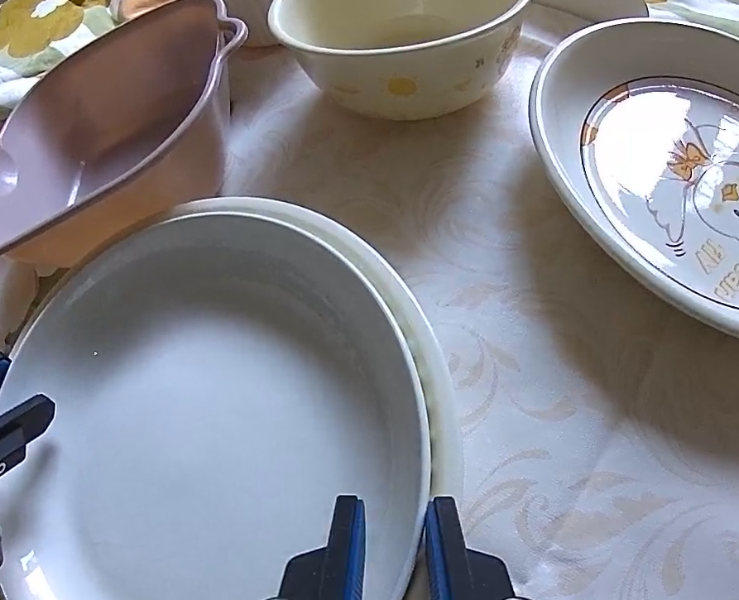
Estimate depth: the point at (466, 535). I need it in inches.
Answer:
about 5.4 inches
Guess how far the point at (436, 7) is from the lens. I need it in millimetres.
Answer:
about 219 millimetres
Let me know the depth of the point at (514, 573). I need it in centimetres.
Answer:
about 12.8 centimetres
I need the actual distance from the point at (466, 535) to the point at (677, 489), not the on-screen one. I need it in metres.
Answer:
about 0.068 metres
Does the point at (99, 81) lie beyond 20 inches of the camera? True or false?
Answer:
false
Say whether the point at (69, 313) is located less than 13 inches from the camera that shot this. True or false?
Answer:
true
